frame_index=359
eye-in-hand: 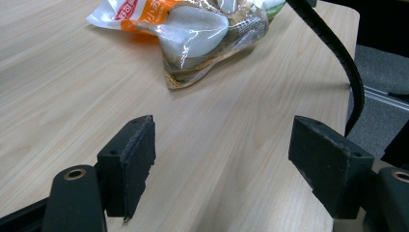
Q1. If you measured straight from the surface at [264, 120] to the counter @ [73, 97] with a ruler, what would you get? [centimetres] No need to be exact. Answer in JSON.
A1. {"answer_cm": 19}

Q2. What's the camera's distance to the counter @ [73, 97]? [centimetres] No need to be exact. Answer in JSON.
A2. {"answer_cm": 21}

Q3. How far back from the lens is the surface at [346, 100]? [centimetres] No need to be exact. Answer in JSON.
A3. {"answer_cm": 22}

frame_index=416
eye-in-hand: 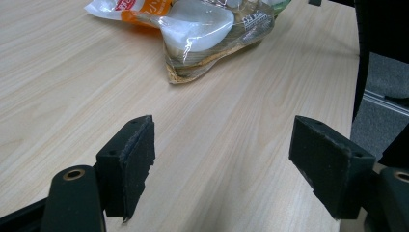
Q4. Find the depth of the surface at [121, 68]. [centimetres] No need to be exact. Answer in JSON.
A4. {"answer_cm": 22}

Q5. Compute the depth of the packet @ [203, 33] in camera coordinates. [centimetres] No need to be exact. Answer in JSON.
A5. {"answer_cm": 21}

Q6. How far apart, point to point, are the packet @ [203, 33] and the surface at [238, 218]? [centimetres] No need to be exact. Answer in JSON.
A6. {"answer_cm": 17}

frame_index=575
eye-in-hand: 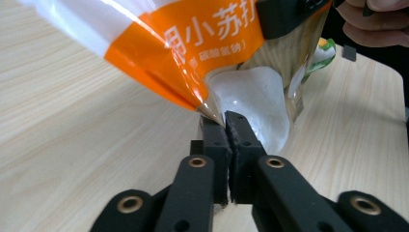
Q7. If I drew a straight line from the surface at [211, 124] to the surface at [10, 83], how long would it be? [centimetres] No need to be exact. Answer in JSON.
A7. {"answer_cm": 20}

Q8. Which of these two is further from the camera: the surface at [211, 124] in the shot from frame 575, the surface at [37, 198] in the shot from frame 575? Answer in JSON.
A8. {"answer": "surface at [37, 198] in the shot from frame 575"}

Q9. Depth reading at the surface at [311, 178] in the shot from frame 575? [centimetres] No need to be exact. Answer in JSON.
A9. {"answer_cm": 18}

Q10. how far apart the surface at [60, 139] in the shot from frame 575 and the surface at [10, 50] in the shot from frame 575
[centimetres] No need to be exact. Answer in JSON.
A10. {"answer_cm": 13}

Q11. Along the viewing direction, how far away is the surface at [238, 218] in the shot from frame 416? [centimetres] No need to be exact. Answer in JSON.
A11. {"answer_cm": 14}

